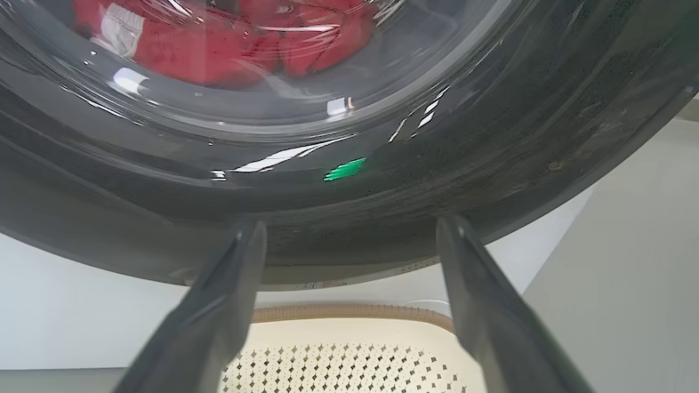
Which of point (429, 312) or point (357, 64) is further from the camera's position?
point (429, 312)

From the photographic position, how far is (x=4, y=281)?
315 millimetres

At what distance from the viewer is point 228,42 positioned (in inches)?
11.21

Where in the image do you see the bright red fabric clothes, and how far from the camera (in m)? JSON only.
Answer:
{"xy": [226, 31], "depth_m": 0.287}

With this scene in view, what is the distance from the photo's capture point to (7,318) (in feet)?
1.127

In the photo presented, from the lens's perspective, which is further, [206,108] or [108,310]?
[108,310]

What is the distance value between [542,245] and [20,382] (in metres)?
0.496

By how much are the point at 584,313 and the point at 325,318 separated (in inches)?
16.56

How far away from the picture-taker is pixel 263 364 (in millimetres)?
397

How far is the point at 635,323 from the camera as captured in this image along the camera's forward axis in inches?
24.26

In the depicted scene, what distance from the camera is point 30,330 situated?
1.177ft

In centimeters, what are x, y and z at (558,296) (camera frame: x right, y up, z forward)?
(29.8, -14.3, 62.8)

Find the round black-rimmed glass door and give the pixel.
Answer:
(582, 115)

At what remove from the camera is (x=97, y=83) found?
0.815 ft

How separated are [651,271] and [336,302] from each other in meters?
0.602

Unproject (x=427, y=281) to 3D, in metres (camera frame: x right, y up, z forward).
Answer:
(0.071, -0.077, 0.403)

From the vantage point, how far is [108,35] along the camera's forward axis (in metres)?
0.252

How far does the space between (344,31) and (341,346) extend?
276mm
